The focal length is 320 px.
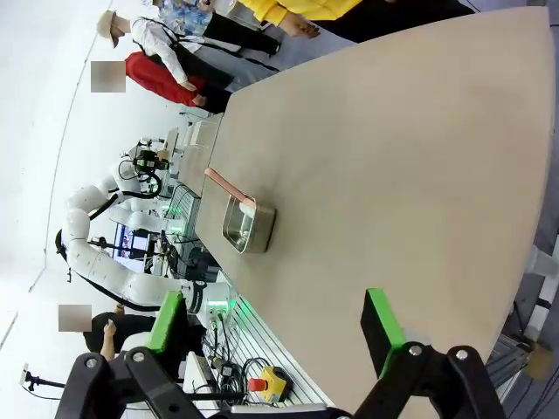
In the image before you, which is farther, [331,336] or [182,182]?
[182,182]

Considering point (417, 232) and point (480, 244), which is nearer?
point (480, 244)

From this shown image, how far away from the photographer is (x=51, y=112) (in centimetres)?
352.1

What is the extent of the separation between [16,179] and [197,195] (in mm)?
3427

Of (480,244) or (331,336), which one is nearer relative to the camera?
(480,244)

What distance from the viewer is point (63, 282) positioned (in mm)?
3988

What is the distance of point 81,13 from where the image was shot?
334.0cm

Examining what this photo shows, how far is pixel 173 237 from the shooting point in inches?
85.65

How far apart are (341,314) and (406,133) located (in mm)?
284

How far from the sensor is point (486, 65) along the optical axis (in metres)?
0.308

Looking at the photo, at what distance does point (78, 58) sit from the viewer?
3.551m

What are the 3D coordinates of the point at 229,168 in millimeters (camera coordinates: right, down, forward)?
(-176, -158, 1054)

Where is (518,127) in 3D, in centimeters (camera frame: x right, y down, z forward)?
(25.8, -9.6, 26.8)

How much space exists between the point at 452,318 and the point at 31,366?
3597mm

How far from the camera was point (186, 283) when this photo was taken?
3.674 feet

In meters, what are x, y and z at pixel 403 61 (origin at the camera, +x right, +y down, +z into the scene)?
(0.194, -0.243, 0.437)

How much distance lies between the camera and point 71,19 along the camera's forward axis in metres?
3.280

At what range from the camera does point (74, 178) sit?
12.795ft

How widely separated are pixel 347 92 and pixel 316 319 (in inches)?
16.22

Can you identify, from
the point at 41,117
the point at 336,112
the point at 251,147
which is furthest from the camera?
the point at 41,117

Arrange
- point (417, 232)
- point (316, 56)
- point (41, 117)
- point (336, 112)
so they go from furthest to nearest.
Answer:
point (41, 117)
point (316, 56)
point (336, 112)
point (417, 232)

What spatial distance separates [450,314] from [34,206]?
5003mm

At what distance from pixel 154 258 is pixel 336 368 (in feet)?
9.321
